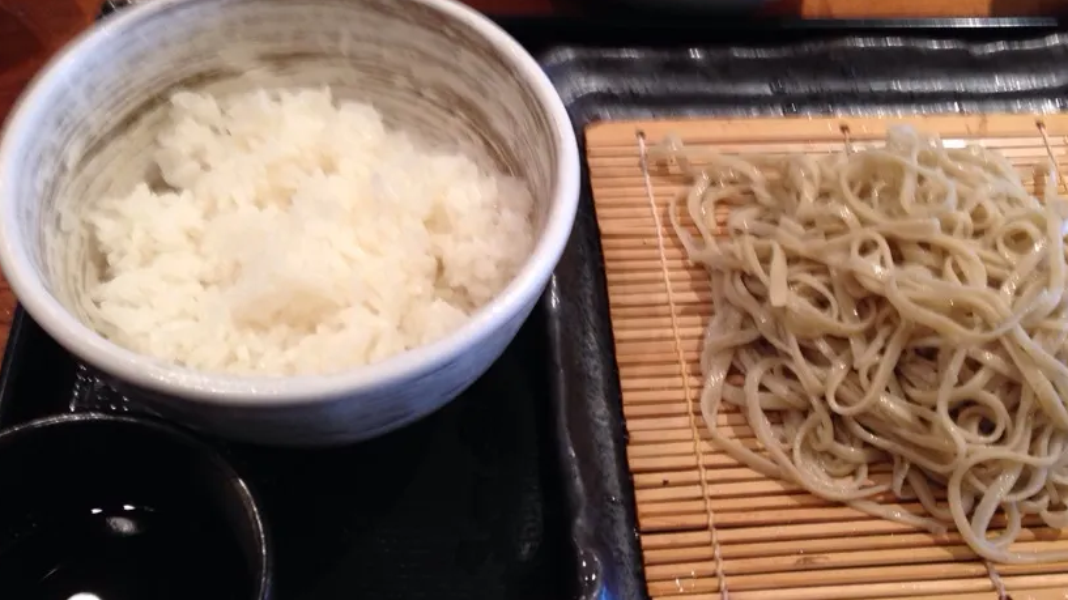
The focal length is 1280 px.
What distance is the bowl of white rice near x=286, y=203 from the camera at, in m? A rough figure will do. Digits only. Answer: 0.32
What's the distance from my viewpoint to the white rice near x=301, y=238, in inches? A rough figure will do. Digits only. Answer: 12
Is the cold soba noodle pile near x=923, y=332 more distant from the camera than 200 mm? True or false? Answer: true
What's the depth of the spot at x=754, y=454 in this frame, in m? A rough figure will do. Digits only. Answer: 0.34
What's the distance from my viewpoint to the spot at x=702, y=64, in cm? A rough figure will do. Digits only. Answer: 41
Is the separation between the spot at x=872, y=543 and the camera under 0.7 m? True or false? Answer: true
